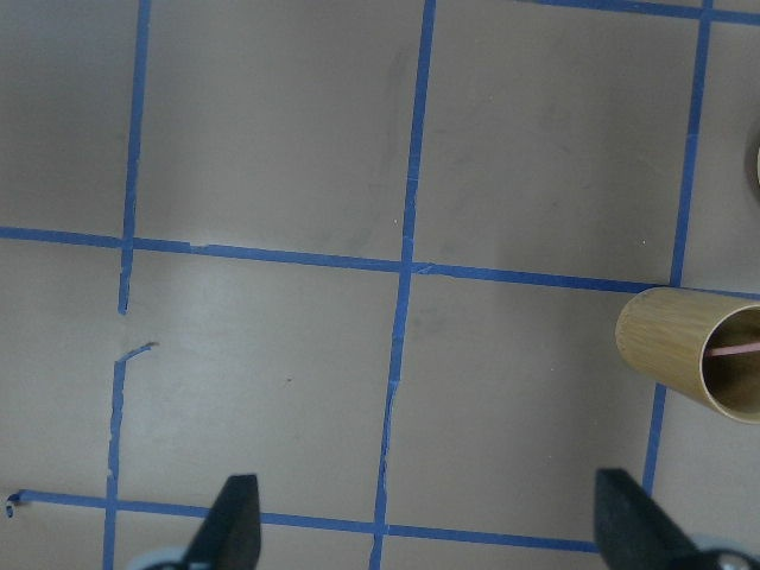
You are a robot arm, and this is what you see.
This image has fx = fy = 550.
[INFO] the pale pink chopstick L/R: Right
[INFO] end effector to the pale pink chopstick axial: 242 mm
